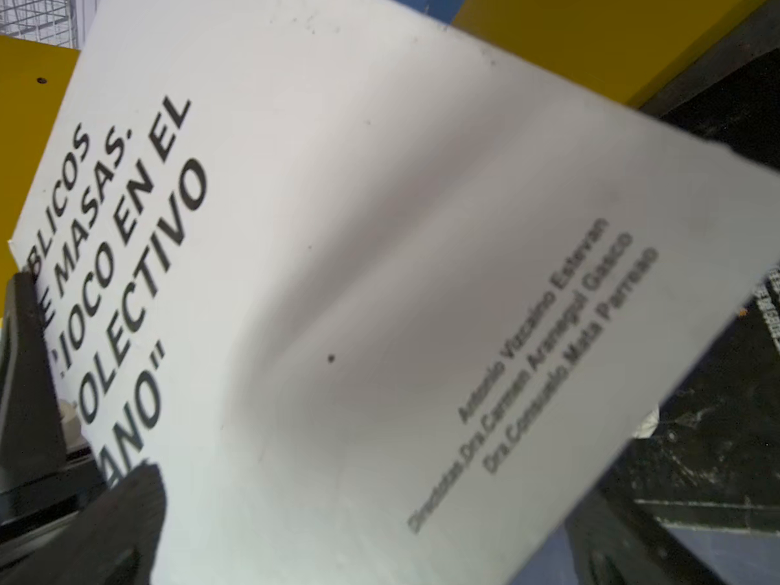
Operator: How deep is the book near x=388, y=268 relative to the fingertips, in the gripper's pointing direction (centimetres)? Roughly is fine.
Robot: 2 cm in the pointing direction.
Operator: Horizontal and vertical move so the jaws point at the book near x=388, y=268 (centimetres)? Roughly is fine.
Robot: Just 1 cm right and 4 cm up.
